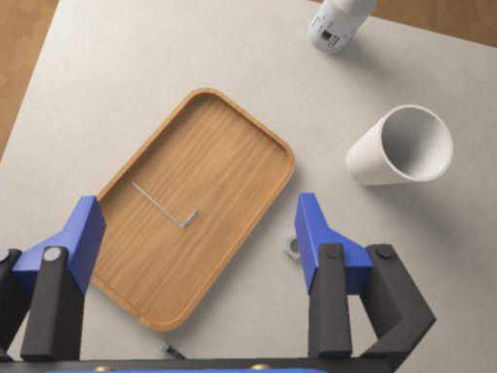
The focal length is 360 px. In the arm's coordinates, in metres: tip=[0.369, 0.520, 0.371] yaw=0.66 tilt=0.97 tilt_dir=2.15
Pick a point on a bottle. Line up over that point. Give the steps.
Bottle: at (345, 8)
Going straight down, the gripper lands at: (186, 235)
Gap right in the picture ≈ 0.174 m
Gap up in the picture ≈ 0.251 m
Picture right, in the arm's axes = (cos(yaw), sin(yaw)) = (cos(0.66), sin(0.66)) = (0.790, 0.613)
Picture up, in the arm's axes = (-sin(yaw), cos(yaw)) = (-0.613, 0.790)
Move = gap right * picture right + gap up * picture up = 0.174 * (0.790, 0.613) + 0.251 * (-0.613, 0.790) = (-0.016, 0.305) m
Goal = tip + move = (0.369, 0.520) + (-0.016, 0.305) = (0.353, 0.825) m
Distance to move = sqrt((-0.016)^2 + 0.305^2) = 0.305 m
Lined up already (within 0.02 m)? 0.305 >= 0.02, so no
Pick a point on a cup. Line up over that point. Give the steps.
Cup: at (403, 146)
Going straight down, the gripper lands at: (186, 235)
Gap right in the picture ≈ 0.256 m
Gap up in the picture ≈ 0.101 m
Picture right, in the arm's axes = (cos(yaw), sin(yaw)) = (cos(0.66), sin(0.66)) = (0.790, 0.613)
Picture up, in the arm's axes = (-sin(yaw), cos(yaw)) = (-0.613, 0.790)
Move = gap right * picture right + gap up * picture up = 0.256 * (0.790, 0.613) + 0.101 * (-0.613, 0.790) = (0.140, 0.237) m
Goal = tip + move = (0.369, 0.520) + (0.140, 0.237) = (0.509, 0.757) m
Distance to move = sqrt(0.140^2 + 0.237^2) = 0.275 m
Lined up already (within 0.02 m)? 0.275 >= 0.02, so no
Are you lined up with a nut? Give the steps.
Nut: at (287, 246)
Going straight down, the gripper lands at: (186, 235)
Gap right in the picture ≈ 0.115 m
Gap up in the picture ≈ -0.013 m
Picture right, in the arm's axes = (cos(yaw), sin(yaw)) = (cos(0.66), sin(0.66)) = (0.790, 0.613)
Picture up, in the arm's axes = (-sin(yaw), cos(yaw)) = (-0.613, 0.790)
Move = gap right * picture right + gap up * picture up = 0.115 * (0.790, 0.613) + (-0.013) * (-0.613, 0.790) = (0.099, 0.060) m
Goal = tip + move = (0.369, 0.520) + (0.099, 0.060) = (0.468, 0.580) m
Distance to move = sqrt(0.099^2 + 0.060^2) = 0.116 m
Lined up (within 0.02 m)? 0.116 >= 0.02, so no
